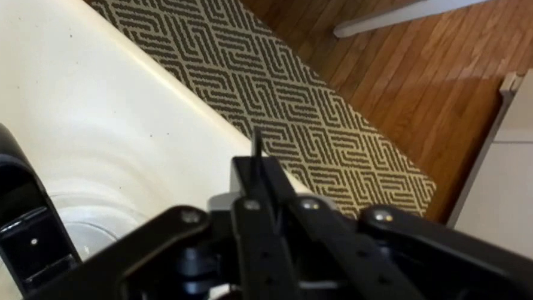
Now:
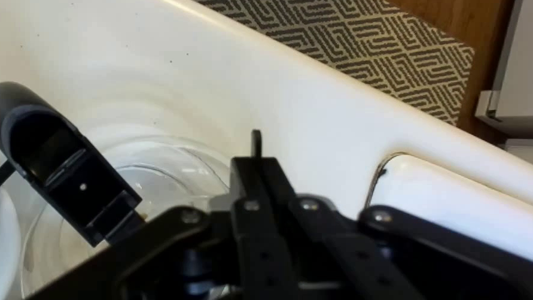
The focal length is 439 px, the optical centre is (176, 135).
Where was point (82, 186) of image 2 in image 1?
[33, 241]
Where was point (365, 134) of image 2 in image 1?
hidden
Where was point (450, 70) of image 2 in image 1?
[411, 199]
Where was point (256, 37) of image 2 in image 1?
[234, 134]
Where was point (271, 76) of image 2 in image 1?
hidden
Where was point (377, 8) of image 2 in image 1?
[357, 124]
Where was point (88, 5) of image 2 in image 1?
[90, 67]
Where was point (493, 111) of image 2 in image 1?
hidden
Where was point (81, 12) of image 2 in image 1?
[82, 71]
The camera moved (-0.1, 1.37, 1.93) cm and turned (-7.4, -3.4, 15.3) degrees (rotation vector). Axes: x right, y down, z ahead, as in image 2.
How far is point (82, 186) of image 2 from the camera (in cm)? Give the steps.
Match in image 1: (33, 241)
Lens distortion: small
With the camera's turn undone = (33, 241) rotated by (7.4, 3.4, -15.3) degrees = (89, 211)
Disparity in y = 211 - 186 = 25 px
Pixels from centre = 211 - 135 = 76 px
Depth = (focal length * move down - pixels from centre * move ahead) / disparity = (439 * 1.37 - 76 * 1.93) / 25 = (601.43 - 146.68) / 25 = 454.75 / 25 = 18.2 cm
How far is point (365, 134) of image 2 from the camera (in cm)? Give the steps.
Match in image 1: hidden, so can't triangulate
Depth ≈ 37.9 cm
